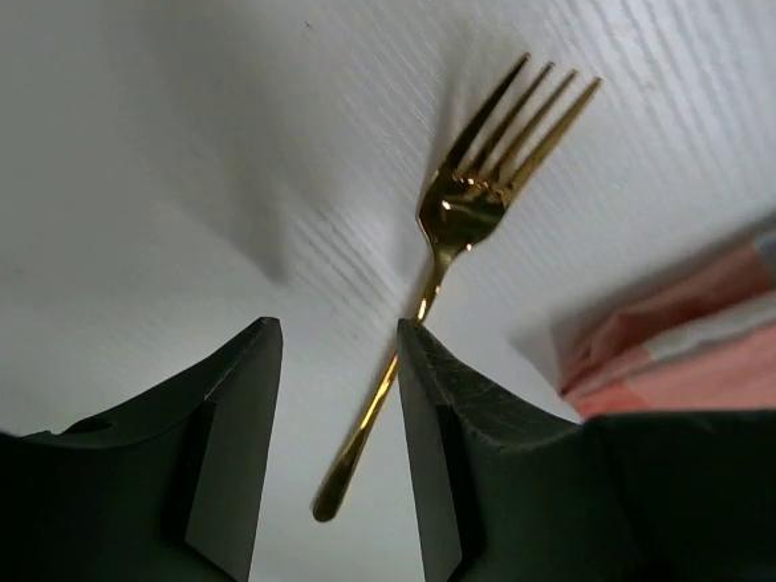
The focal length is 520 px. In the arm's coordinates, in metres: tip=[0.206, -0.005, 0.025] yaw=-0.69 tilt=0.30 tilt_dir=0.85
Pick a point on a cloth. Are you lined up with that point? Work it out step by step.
Cloth: pixel (691, 346)
Spot straight below the gripper: (335, 294)
Gap right in the picture: about 0.102 m
Gap up in the picture: about -0.004 m
Picture right, in the arm's axes = (cos(yaw), sin(yaw)) = (cos(-0.69), sin(-0.69)) = (0.771, -0.637)
Picture up, in the arm's axes = (-sin(yaw), cos(yaw)) = (0.637, 0.771)
Move = gap right * picture right + gap up * picture up = 0.102 * (0.771, -0.637) + (-0.004) * (0.637, 0.771) = (0.076, -0.068) m
Goal = tip + move = (0.206, -0.005) + (0.076, -0.068) = (0.282, -0.073) m
Length of the move = sqrt(0.076^2 + (-0.068)^2) = 0.102 m
Lined up (within 0.02 m)? 0.102 >= 0.02, so no
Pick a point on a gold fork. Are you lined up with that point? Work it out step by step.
Gold fork: pixel (467, 198)
Spot straight below the gripper: (335, 294)
Gap right in the picture: about 0.037 m
Gap up in the picture: about 0.034 m
Picture right, in the arm's axes = (cos(yaw), sin(yaw)) = (cos(-0.69), sin(-0.69)) = (0.771, -0.637)
Picture up, in the arm's axes = (-sin(yaw), cos(yaw)) = (0.637, 0.771)
Move = gap right * picture right + gap up * picture up = 0.037 * (0.771, -0.637) + 0.034 * (0.637, 0.771) = (0.050, 0.003) m
Goal = tip + move = (0.206, -0.005) + (0.050, 0.003) = (0.256, -0.002) m
Length of the move = sqrt(0.050^2 + 0.003^2) = 0.050 m
Lined up (within 0.02 m)? 0.050 >= 0.02, so no
